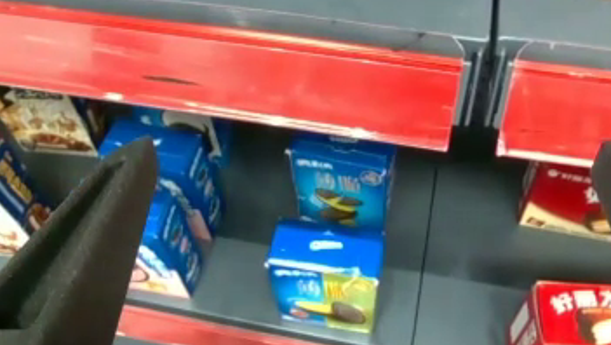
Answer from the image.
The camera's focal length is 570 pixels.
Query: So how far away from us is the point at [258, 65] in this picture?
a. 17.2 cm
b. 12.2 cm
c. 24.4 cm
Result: c
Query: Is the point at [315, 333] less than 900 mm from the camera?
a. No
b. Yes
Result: b
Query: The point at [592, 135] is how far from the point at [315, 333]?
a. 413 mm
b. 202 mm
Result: a
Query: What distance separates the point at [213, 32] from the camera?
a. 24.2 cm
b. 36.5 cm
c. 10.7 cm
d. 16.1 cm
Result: a
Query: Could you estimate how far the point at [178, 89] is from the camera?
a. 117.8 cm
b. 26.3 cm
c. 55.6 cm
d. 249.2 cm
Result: b
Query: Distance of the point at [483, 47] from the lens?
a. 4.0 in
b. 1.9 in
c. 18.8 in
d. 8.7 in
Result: d
